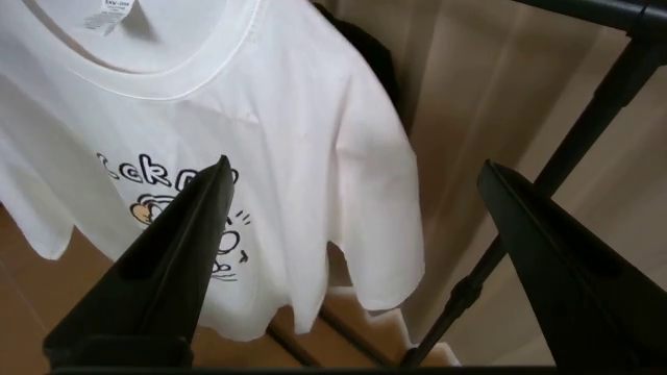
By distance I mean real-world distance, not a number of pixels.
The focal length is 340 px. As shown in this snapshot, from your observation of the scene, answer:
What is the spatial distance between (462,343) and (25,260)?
166.3 centimetres

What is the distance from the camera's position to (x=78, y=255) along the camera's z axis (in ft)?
4.298

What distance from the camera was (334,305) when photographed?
48.88 inches

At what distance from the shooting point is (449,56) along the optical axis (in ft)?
1.573

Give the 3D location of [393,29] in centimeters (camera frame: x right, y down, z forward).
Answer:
(9.4, -24.5, 51.2)

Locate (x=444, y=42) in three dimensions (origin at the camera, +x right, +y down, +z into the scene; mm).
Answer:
(159, -208, 471)

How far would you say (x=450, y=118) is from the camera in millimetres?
542

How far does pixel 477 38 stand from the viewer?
1.436 ft

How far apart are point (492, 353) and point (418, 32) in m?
0.963

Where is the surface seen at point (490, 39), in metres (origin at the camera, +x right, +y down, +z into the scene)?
(0.204, -0.194, 0.428)

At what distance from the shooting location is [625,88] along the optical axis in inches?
9.98

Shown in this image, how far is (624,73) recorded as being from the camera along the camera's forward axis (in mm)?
248

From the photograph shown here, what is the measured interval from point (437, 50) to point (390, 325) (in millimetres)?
1019

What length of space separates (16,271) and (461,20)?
1698mm

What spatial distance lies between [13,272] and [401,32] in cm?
162.3

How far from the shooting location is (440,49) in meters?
0.481

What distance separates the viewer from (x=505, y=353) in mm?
957

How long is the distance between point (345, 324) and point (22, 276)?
4.066 feet
